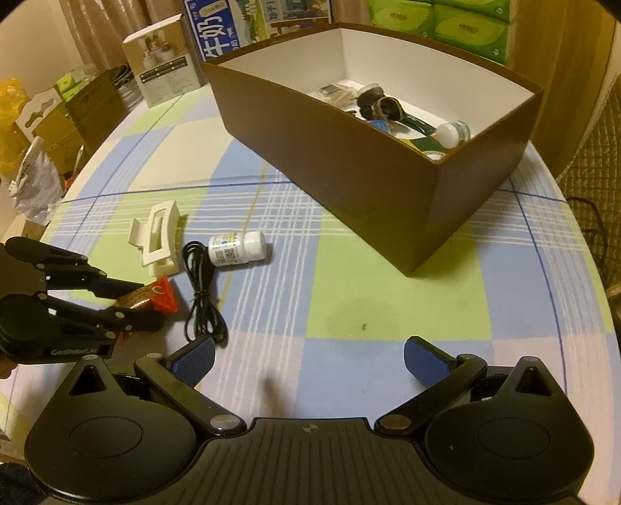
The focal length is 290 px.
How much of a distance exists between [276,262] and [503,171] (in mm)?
253

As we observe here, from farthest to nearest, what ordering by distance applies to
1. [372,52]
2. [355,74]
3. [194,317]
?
[355,74] → [372,52] → [194,317]

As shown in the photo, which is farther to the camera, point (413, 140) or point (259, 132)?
point (413, 140)

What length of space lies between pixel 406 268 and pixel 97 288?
26.2 centimetres

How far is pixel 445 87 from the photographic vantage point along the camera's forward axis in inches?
12.02

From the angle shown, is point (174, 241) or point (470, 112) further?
point (470, 112)

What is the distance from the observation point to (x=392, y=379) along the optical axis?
0.19m

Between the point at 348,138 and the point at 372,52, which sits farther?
the point at 372,52

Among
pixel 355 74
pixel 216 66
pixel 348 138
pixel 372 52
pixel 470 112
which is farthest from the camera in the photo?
pixel 355 74

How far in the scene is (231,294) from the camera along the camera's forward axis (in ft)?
0.80

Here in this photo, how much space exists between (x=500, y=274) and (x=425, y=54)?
0.30 meters

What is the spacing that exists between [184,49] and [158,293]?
54.3cm

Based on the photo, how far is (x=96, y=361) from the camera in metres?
0.07

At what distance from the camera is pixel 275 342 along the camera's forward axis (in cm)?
21.7

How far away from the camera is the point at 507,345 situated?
0.18 metres

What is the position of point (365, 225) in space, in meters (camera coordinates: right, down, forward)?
(0.047, -0.036, 0.238)

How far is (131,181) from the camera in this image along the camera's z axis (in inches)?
14.60

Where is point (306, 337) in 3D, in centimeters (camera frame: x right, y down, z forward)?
(-0.2, 5.2, 21.6)

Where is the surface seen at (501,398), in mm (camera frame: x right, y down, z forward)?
(49, 33, 57)

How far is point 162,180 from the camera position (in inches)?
14.02

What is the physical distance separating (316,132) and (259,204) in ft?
0.39

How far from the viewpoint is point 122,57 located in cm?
113.8

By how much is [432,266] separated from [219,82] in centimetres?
31.8
